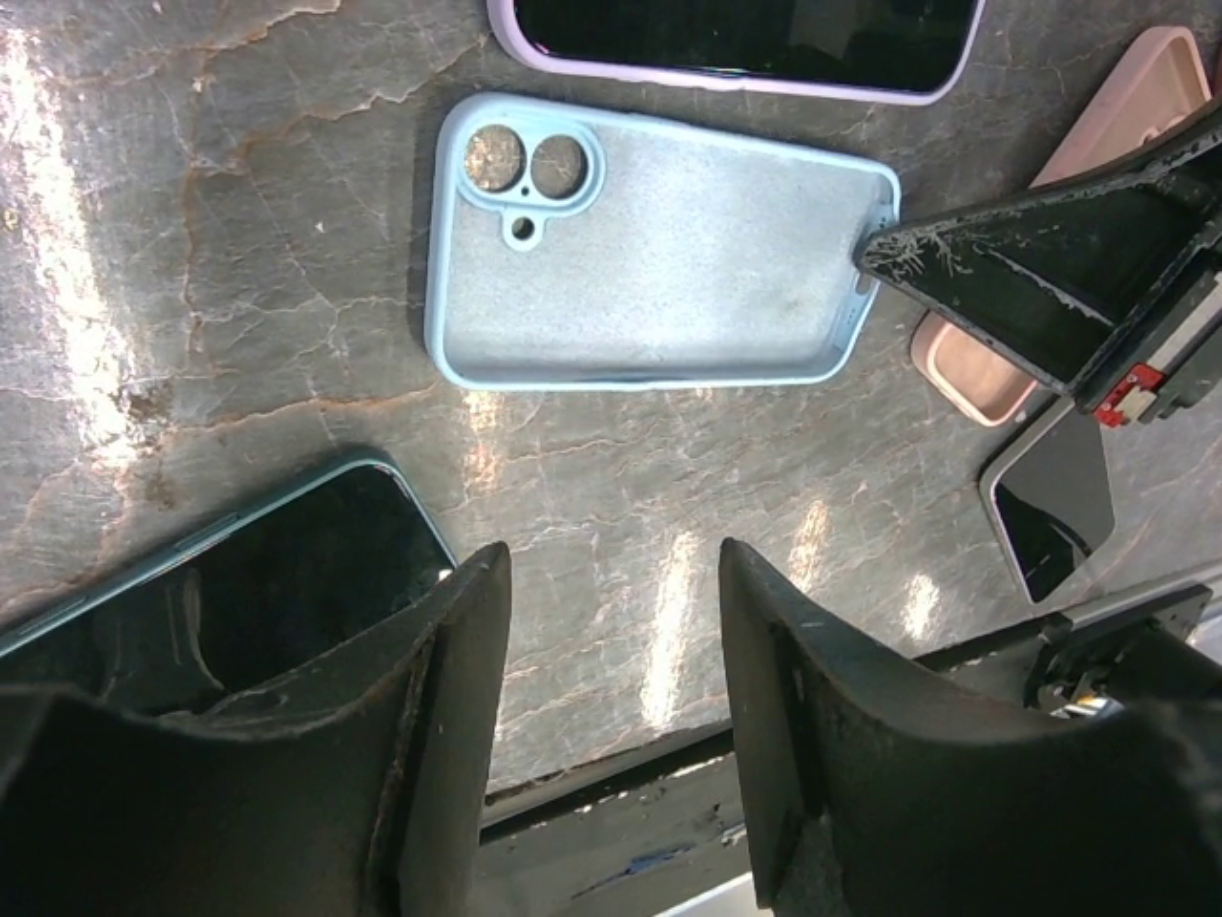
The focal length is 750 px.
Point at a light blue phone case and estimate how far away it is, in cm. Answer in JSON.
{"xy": [694, 266], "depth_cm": 23.4}
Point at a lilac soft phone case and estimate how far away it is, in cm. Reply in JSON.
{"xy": [520, 48], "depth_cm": 17.1}
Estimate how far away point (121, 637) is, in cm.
19.8
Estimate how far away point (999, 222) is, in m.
0.230
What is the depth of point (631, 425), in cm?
25.3
